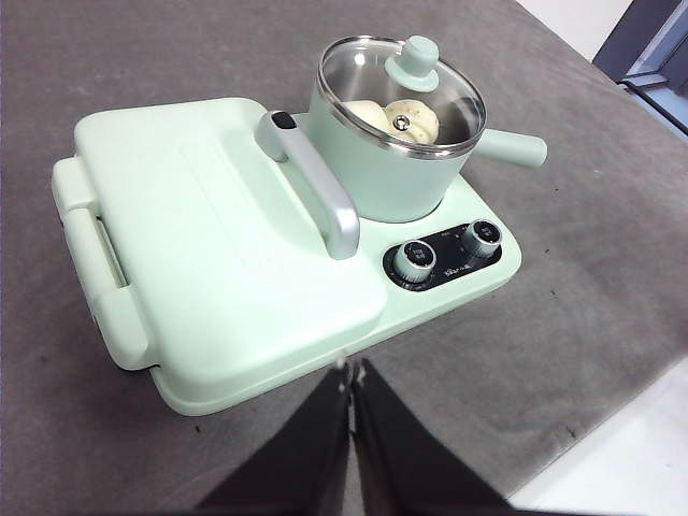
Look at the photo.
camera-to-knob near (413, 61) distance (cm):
40
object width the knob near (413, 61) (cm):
4
